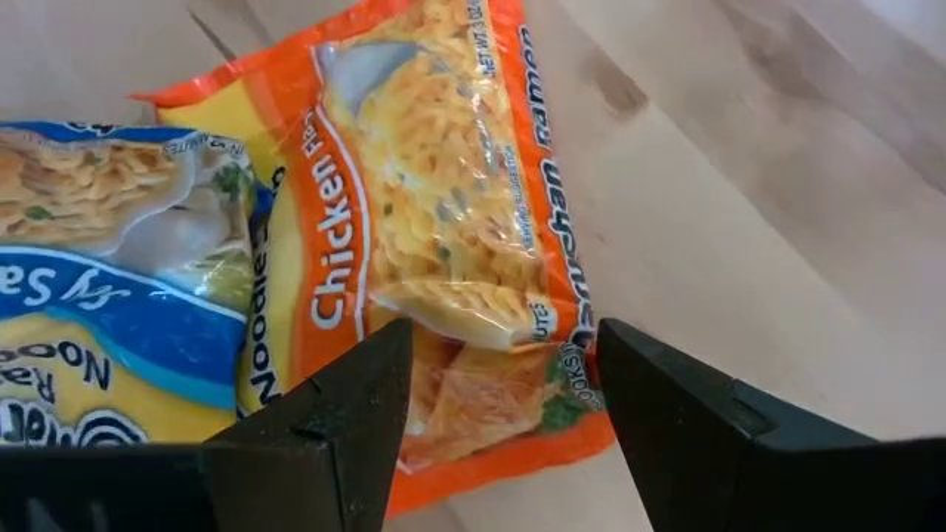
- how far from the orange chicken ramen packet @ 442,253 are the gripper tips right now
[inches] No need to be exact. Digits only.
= 1
